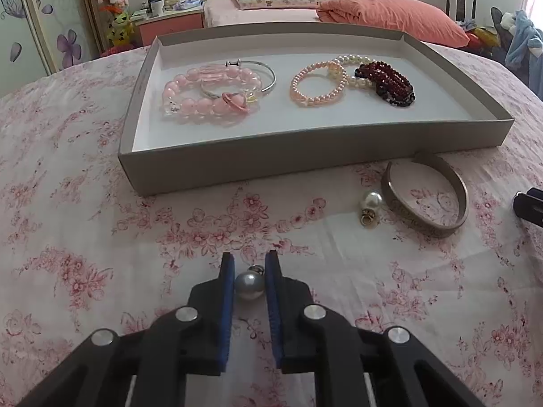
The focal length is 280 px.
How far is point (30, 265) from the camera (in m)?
0.13
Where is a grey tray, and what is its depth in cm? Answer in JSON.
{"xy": [295, 161], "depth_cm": 15.5}
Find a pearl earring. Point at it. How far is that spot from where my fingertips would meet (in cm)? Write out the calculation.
Where the fingertips would meet: pixel (248, 266), depth ≈ 13.1 cm
Pearl earring: pixel (249, 287), depth ≈ 11.8 cm
Ahead = object depth − fingertip depth = 11.8 − 13.1 = -1.3 cm
Right of the fingertips ≈ 0.0 cm
Down from the fingertips ≈ 0.6 cm
Distance = √(ahead² + right² + down²) = √((-1.3)² + 0.0² + 0.6²) = 1.4 cm
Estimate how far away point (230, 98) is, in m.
0.20
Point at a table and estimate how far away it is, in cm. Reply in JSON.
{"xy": [27, 261], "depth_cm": 12.8}
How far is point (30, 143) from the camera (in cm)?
20.7
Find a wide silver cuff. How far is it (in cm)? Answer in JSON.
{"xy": [425, 194], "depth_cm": 15.3}
